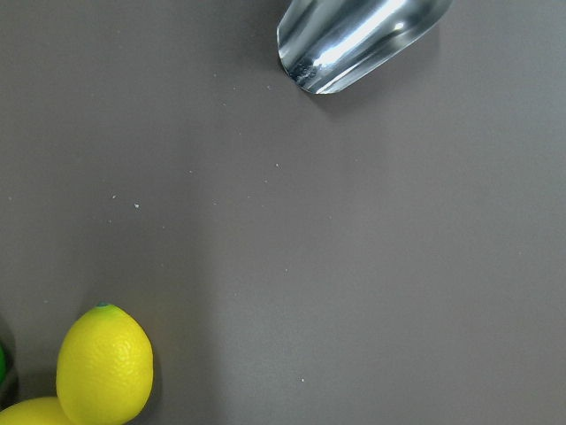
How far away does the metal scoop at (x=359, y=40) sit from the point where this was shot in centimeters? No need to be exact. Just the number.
31

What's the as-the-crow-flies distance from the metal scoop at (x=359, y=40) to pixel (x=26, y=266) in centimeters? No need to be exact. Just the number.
32

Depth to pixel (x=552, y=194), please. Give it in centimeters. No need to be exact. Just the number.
35

